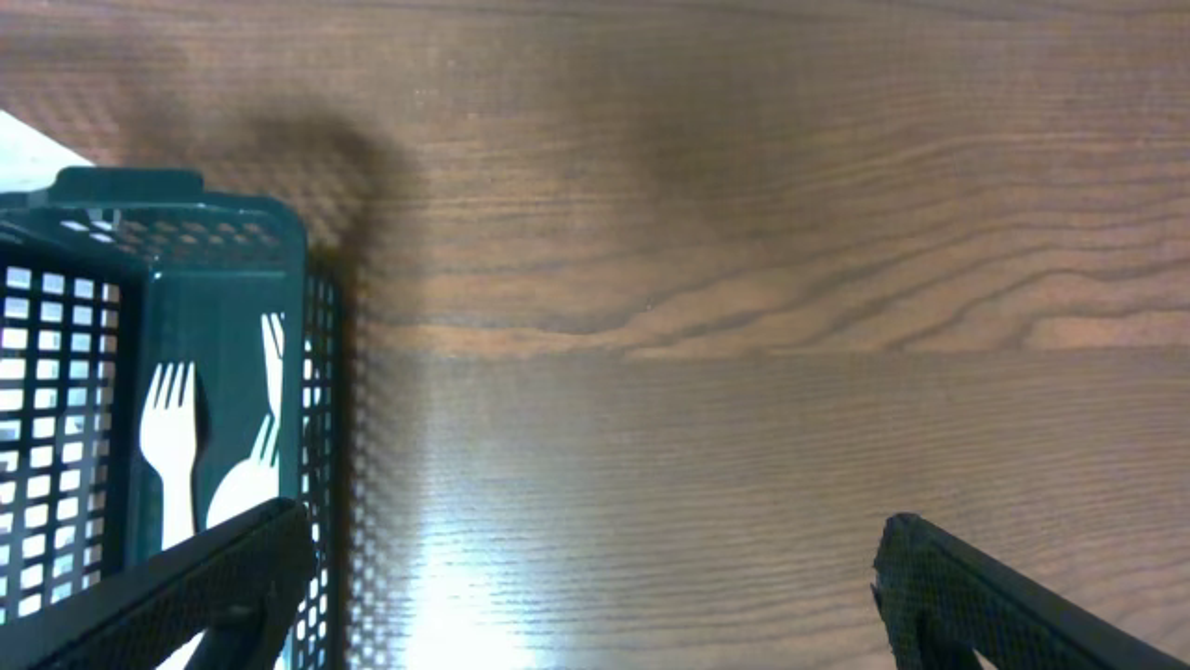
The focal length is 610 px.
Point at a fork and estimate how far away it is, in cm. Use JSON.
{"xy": [168, 417], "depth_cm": 29.8}
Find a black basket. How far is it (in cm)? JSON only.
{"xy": [151, 263], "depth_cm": 29.7}
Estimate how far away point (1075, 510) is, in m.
0.329
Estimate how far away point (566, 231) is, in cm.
32.7
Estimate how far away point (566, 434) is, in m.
0.318
